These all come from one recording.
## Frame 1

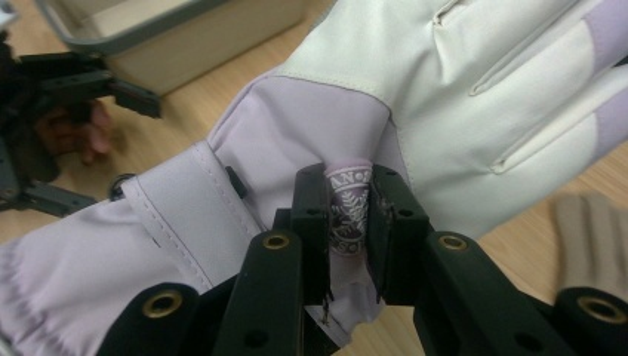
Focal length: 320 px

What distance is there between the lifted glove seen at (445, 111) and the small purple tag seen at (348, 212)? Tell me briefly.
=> 2.9 inches or so.
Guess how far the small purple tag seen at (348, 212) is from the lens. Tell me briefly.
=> Looks like 4.1 inches.
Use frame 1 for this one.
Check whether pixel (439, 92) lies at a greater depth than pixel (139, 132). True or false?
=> False.
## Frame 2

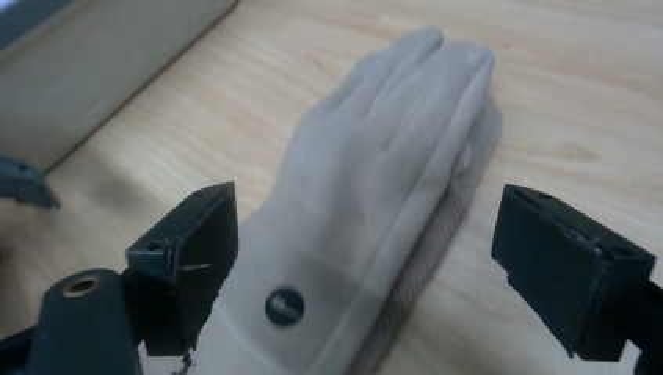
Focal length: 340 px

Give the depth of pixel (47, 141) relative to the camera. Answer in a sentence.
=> It's roughly 9.2 inches from the lens.
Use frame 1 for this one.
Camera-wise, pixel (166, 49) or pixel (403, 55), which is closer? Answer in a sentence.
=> That would be pixel (403, 55).
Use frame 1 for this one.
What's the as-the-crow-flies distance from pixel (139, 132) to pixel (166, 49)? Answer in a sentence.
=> I'd say 3.4 inches.
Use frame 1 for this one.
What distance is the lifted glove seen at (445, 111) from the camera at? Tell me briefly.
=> Somewhere near 5.7 inches.
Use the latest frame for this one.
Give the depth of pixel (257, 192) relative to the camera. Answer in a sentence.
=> Its depth is about 7.8 inches.
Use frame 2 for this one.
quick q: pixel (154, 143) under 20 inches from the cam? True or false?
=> True.
